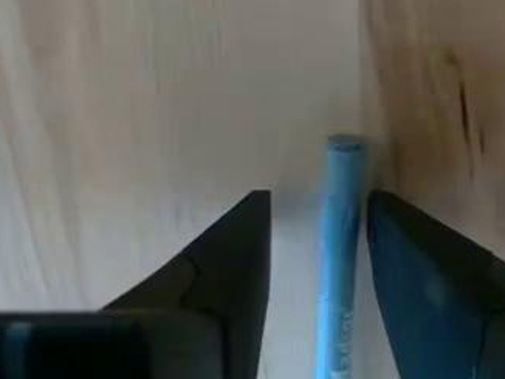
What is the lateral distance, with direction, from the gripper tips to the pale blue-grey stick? 0.003 m to the right
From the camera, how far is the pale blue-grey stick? 0.102 m
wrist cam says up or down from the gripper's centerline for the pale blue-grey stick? up
